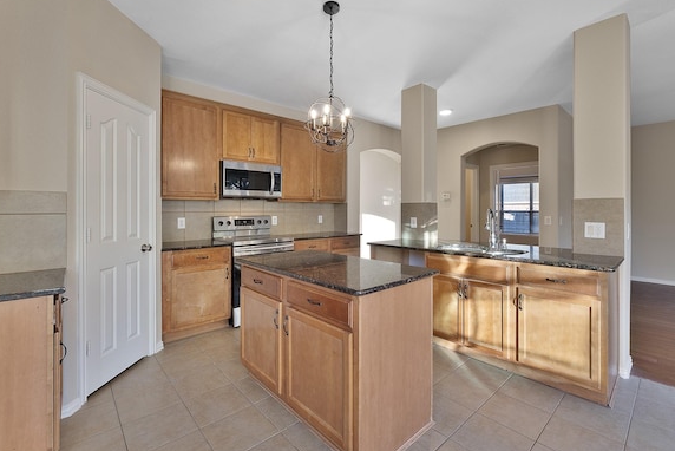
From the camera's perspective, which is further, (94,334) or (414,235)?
(414,235)

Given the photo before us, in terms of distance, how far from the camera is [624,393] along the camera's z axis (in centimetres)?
212

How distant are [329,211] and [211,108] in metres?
2.22

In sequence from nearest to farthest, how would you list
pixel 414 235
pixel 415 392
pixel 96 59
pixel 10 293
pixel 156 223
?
1. pixel 10 293
2. pixel 415 392
3. pixel 96 59
4. pixel 156 223
5. pixel 414 235

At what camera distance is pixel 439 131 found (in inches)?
217

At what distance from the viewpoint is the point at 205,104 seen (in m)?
3.42

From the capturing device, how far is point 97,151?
2.19 m

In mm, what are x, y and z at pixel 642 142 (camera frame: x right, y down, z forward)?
(5029, -1374, 5051)

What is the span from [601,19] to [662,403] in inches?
105

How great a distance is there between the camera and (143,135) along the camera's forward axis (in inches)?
104

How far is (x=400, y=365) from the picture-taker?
1.61 metres

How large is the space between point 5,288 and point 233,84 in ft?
9.27

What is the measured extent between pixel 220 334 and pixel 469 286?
2420 millimetres

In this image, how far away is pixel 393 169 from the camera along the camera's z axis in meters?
6.35

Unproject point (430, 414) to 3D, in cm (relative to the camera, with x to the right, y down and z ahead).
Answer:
(53, 107, 182)

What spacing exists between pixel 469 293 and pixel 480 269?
23 cm

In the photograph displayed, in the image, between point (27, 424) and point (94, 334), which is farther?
point (94, 334)

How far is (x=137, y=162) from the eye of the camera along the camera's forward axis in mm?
2567

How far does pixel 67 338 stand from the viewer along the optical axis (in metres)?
2.01

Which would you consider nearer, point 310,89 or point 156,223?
point 156,223

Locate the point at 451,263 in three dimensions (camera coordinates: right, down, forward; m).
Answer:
(0.97, 0.32, 2.67)

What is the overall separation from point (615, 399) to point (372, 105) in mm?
3776

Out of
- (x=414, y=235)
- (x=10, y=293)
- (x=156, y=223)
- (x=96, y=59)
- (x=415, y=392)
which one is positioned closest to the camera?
(x=10, y=293)
